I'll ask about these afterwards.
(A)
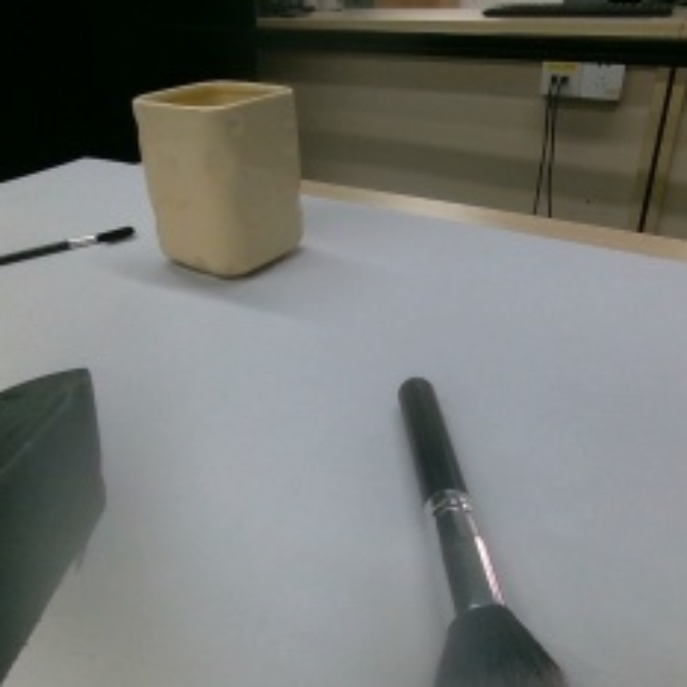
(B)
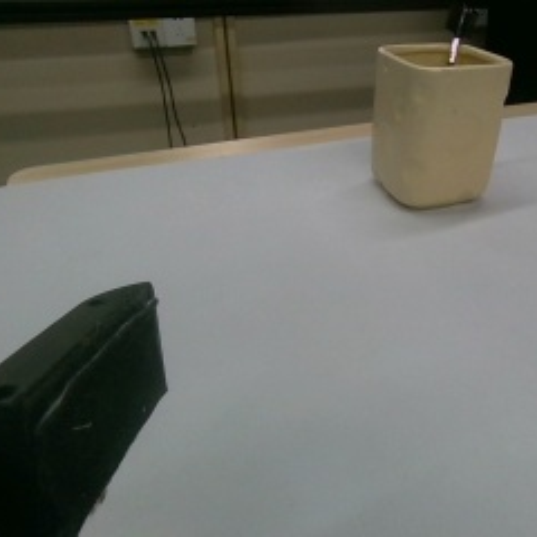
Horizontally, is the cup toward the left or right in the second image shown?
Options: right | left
right
